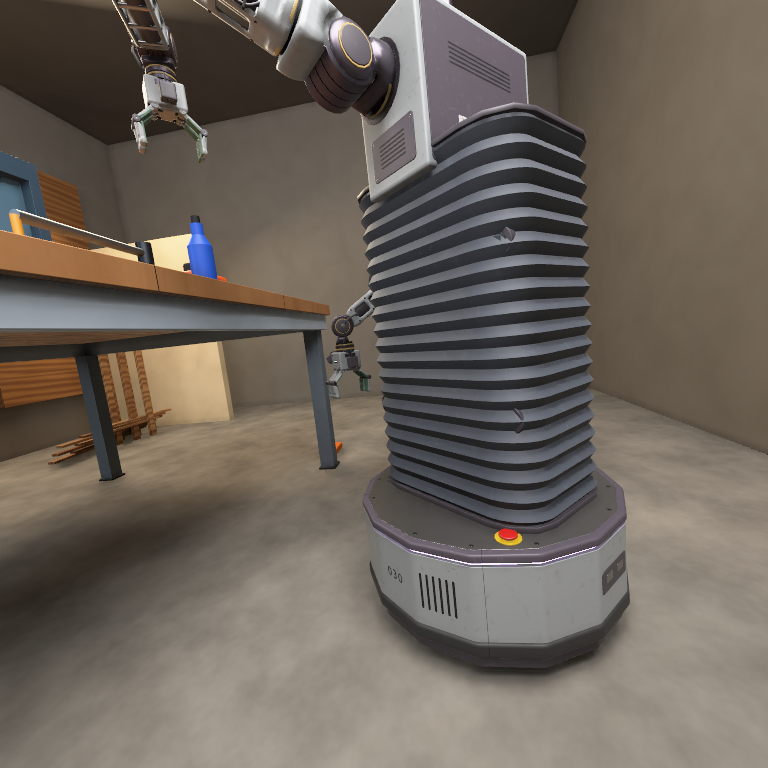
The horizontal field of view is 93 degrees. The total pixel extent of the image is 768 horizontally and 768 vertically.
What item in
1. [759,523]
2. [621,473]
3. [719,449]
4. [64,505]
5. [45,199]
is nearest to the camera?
[759,523]

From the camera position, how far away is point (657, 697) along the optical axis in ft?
1.979

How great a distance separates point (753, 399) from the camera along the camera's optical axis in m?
1.511

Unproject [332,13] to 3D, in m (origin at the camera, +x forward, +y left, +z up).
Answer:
(0.601, 0.085, 0.614)

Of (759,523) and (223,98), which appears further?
(223,98)

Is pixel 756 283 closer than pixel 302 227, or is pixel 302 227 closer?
pixel 756 283

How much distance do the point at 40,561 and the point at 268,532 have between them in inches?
30.67

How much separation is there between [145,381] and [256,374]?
1170mm

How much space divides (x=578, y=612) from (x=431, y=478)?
0.345 m

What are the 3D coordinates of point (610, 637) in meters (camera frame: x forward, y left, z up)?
(0.723, -0.452, -0.506)

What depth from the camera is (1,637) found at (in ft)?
2.966

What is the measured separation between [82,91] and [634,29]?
4.195 meters

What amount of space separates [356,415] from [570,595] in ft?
8.144

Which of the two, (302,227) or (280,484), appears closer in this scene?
(280,484)

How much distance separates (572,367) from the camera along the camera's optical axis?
679 mm

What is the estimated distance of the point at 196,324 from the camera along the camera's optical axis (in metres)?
0.829

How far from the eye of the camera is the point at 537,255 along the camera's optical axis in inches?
24.13

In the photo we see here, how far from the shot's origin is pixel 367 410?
125.96 inches

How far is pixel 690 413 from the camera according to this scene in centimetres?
190.1

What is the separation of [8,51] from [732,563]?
4942mm

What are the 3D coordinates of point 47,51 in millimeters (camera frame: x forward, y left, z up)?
(2693, 2499, 2469)

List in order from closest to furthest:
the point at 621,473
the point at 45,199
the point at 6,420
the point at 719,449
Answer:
the point at 621,473 < the point at 719,449 < the point at 6,420 < the point at 45,199

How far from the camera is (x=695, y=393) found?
185.1cm
